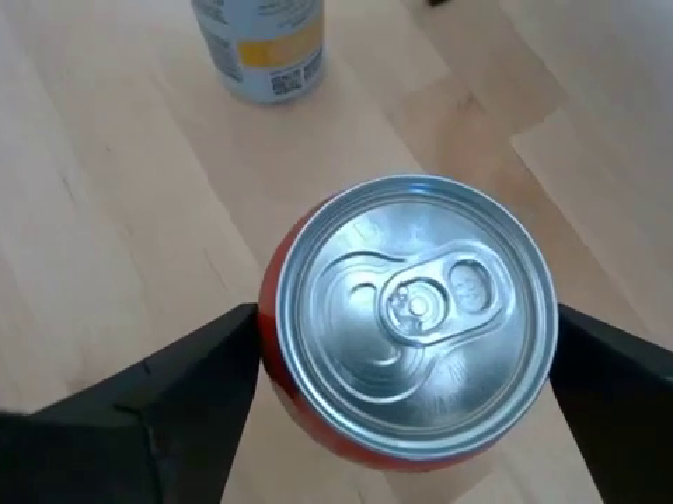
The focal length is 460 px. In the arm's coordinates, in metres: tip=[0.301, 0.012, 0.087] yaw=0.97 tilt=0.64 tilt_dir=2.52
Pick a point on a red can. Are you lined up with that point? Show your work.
Red can: pixel (407, 315)
Where the gripper would land if lowered vertically: (405, 326)
Gap right in the image ≈ -0.003 m
Gap up in the image ≈ -0.001 m
Image right, in the arm's axes = (cos(yaw), sin(yaw)) = (cos(0.97), sin(0.97)) = (0.565, 0.825)
Image up, in the arm's axes = (-sin(yaw), cos(yaw)) = (-0.825, 0.565)
Move = gap right × image right + gap up × image up = -0.003 × (0.565, 0.825) + (-0.001) × (-0.825, 0.565) = (-0.001, -0.003) m
New position = tip + move = (0.301, 0.012) + (-0.001, -0.003) = (0.300, 0.009) m
Distance to move = √((-0.001)² + (-0.003)²) = 0.003 m
Lined up (within 0.02 m)? 0.003 < 0.02, so yes
